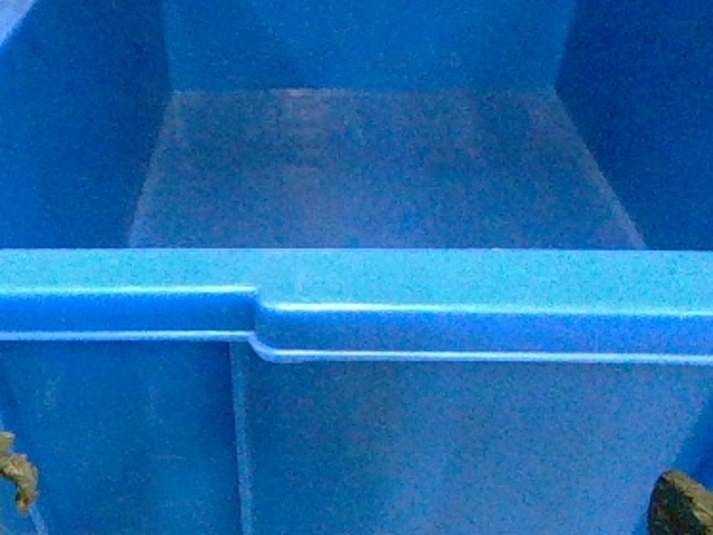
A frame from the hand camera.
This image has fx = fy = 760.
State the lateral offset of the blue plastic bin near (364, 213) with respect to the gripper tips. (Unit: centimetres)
6.1 cm right, approximately.
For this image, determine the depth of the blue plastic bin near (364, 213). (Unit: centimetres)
That's 51.3 cm.
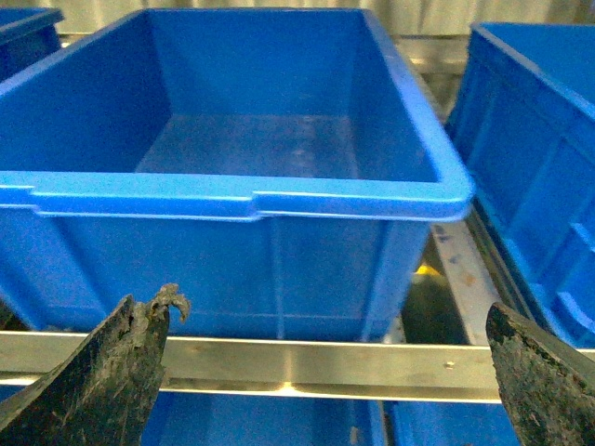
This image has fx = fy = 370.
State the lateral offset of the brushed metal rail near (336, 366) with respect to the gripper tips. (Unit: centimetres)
2.2 cm right, approximately.
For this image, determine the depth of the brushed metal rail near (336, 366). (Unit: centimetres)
That's 28.6 cm.
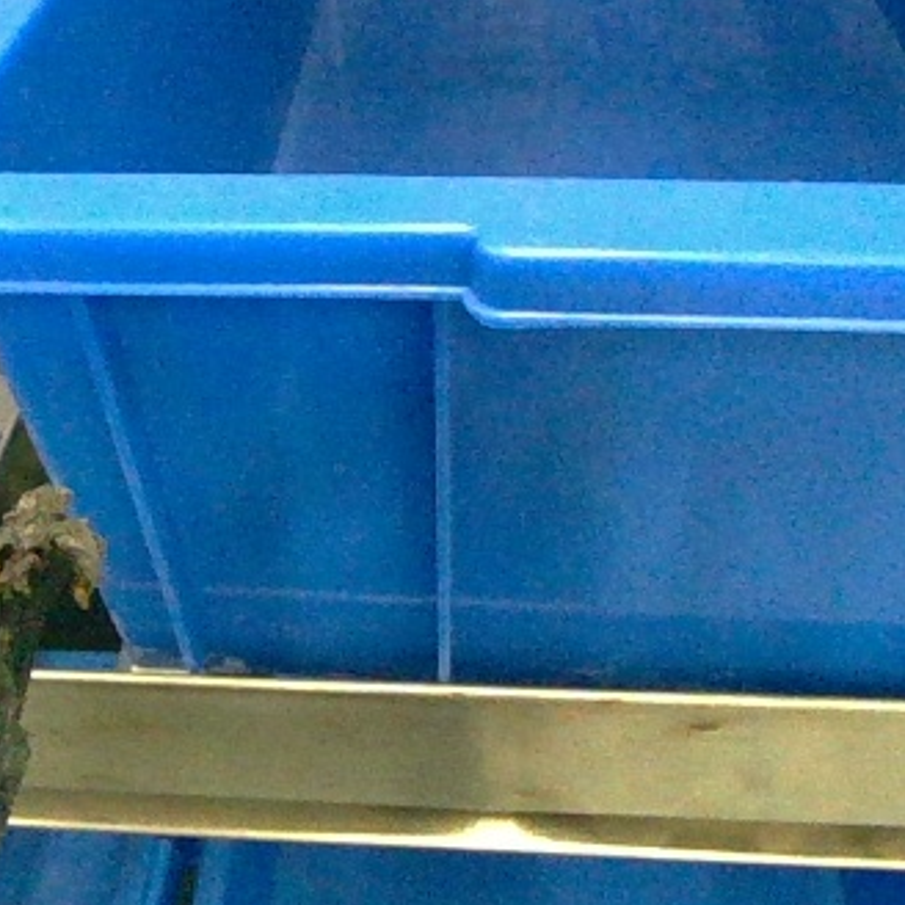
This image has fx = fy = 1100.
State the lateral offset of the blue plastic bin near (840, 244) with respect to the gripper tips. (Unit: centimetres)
5.5 cm right, approximately.
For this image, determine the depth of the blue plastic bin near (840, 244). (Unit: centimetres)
That's 16.8 cm.
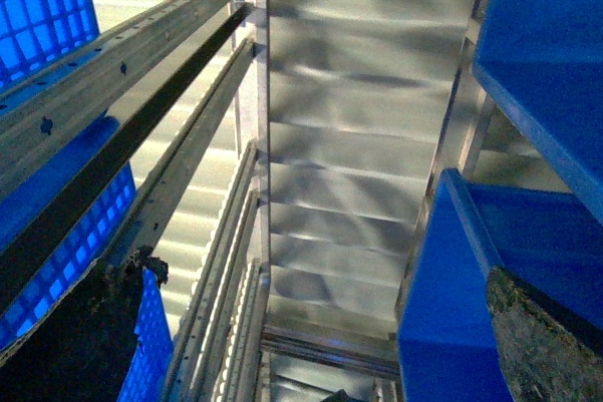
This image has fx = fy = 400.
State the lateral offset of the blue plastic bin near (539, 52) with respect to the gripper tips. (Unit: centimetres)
25.3 cm right, approximately.
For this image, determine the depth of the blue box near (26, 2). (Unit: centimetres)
That's 27.4 cm.
